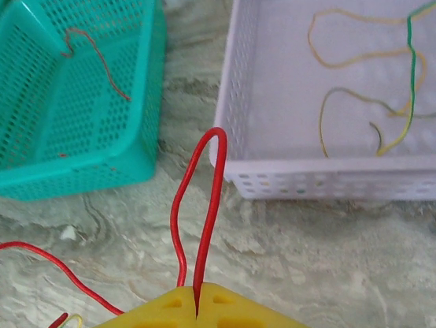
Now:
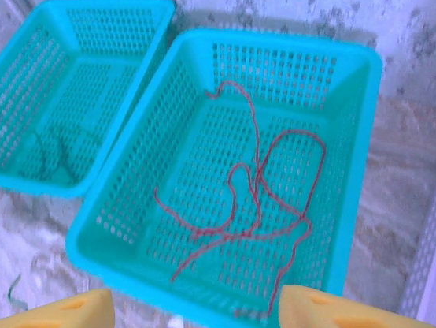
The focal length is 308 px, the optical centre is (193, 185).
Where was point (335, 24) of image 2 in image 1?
out of view
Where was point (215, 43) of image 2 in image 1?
[41, 2]
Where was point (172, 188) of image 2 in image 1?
[47, 134]
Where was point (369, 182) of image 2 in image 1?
[207, 55]
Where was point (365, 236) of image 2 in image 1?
[212, 92]
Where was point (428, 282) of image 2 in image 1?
[226, 68]
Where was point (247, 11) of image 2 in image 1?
out of view
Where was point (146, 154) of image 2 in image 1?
[3, 104]
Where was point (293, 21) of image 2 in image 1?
out of view
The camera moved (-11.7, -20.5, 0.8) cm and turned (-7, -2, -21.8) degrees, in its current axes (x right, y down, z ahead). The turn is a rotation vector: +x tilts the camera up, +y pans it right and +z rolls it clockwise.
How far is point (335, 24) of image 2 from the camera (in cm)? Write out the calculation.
In image 1: out of view, so can't triangulate
Depth ~ 39.5 cm
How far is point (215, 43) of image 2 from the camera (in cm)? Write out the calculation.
In image 1: (41, 2)
Lens distortion: small
Without the rotation = (41, 2) rotated by (7, 2, 21.8) degrees = (132, -97)
Parallax in y = -97 - 43 = -140 px
Pixels from centre = -97 - 185 = -282 px
Depth = (focal length * move down - pixels from centre * move ahead) / parallax = (308 * (-20.5) - (-282) * 0.8) / (-140) = (-6314 - (-225.6)) / (-140) = -6088.4 / (-140) = 43.5 cm
